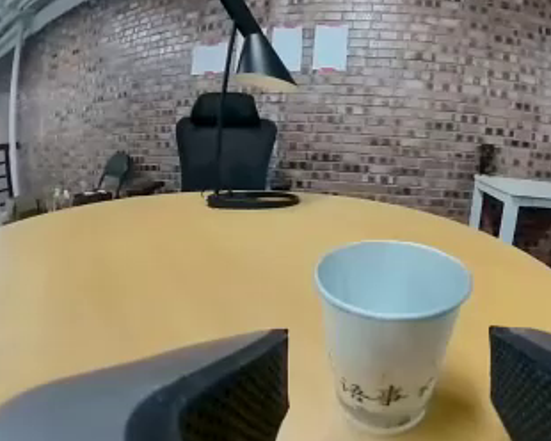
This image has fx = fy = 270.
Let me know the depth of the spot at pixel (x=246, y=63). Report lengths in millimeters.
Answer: 540 mm or so.
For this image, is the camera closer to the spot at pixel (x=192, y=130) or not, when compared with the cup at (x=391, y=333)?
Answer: no
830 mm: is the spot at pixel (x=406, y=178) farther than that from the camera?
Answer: yes
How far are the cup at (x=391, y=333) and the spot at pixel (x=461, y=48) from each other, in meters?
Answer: approx 1.766 m
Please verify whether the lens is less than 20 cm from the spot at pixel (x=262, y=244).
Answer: no
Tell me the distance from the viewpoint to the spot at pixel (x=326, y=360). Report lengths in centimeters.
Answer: 16.9 cm or so.
